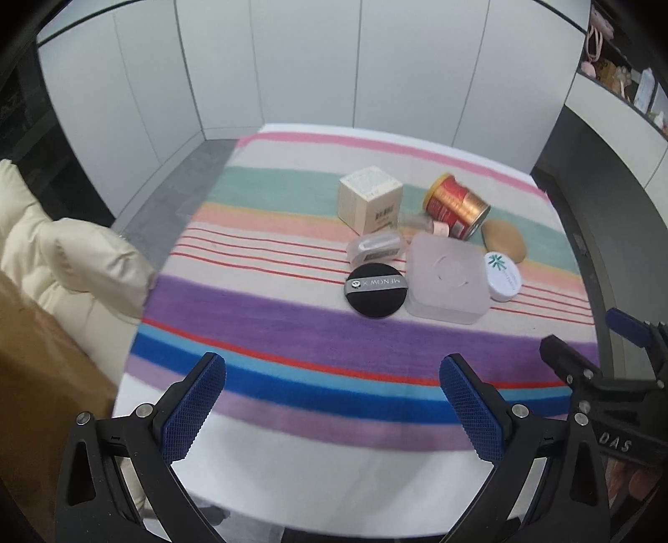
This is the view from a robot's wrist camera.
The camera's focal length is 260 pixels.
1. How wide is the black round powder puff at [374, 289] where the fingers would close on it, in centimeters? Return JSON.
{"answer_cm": 5.3}
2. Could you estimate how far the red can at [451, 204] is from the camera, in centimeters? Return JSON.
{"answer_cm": 24.3}
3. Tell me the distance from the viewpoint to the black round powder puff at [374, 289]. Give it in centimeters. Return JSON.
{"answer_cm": 21.9}
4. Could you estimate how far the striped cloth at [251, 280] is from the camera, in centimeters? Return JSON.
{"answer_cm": 23.8}
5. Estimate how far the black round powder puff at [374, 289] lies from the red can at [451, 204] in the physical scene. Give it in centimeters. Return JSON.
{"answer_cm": 12.8}
